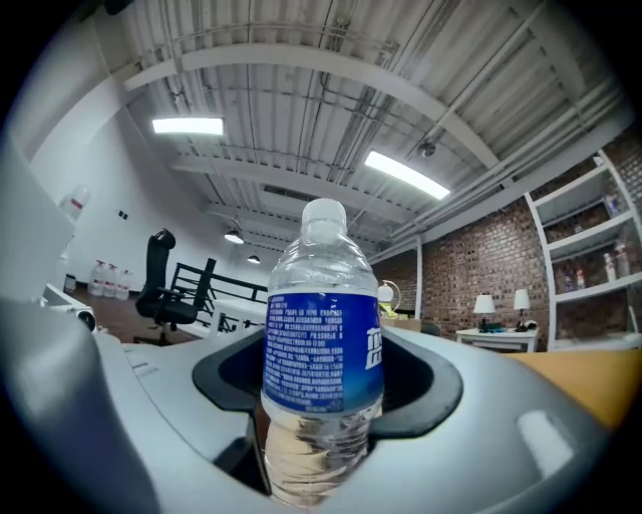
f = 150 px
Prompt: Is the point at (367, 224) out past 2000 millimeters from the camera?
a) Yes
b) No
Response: a

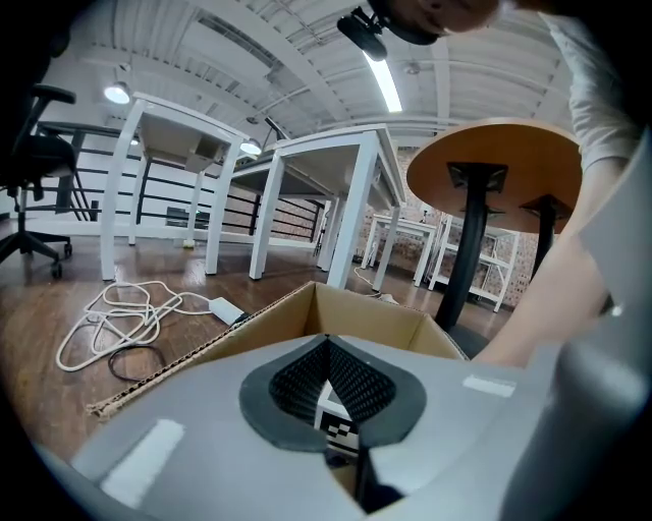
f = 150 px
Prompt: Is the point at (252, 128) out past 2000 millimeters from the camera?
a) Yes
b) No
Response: a

